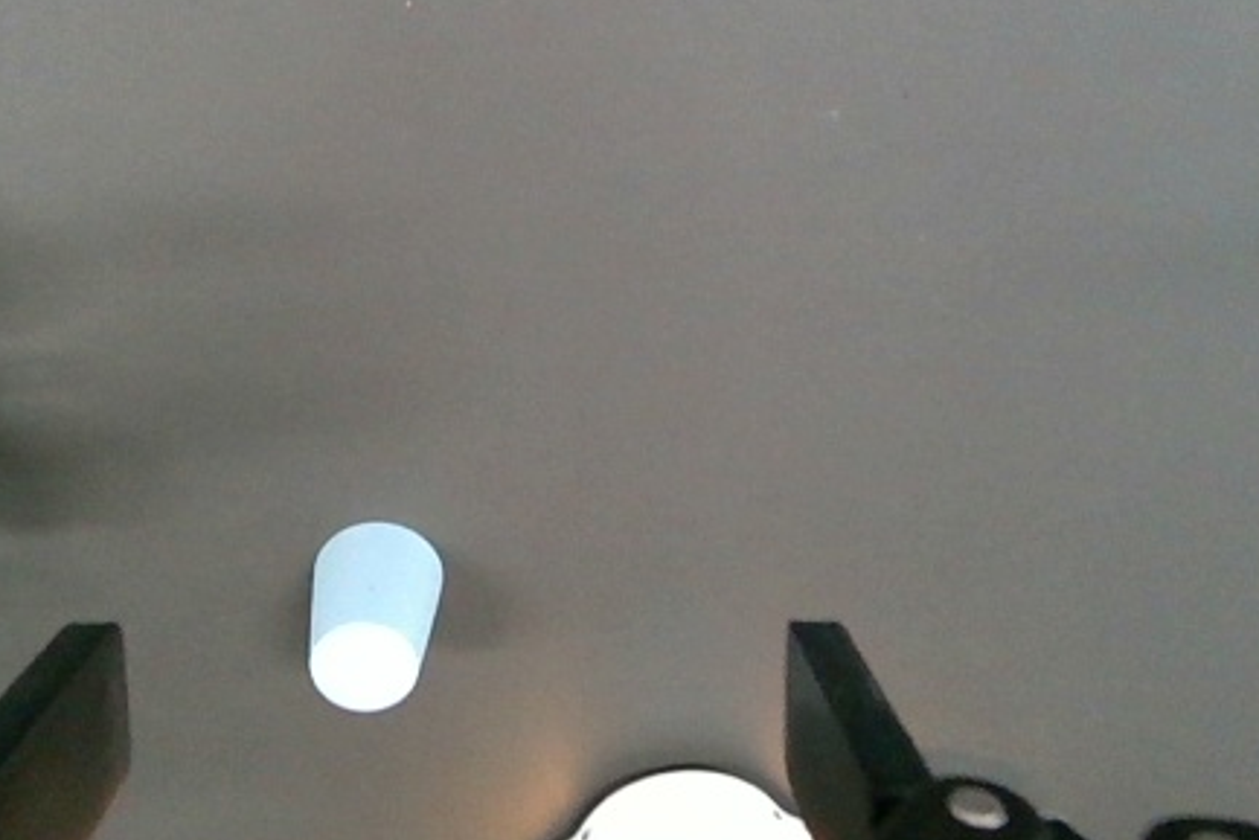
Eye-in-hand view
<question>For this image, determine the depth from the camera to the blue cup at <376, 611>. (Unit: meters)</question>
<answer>~0.59 meters.</answer>
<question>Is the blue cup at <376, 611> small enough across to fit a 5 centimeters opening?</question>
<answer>Nope.</answer>
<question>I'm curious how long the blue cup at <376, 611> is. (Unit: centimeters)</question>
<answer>~11 centimeters.</answer>
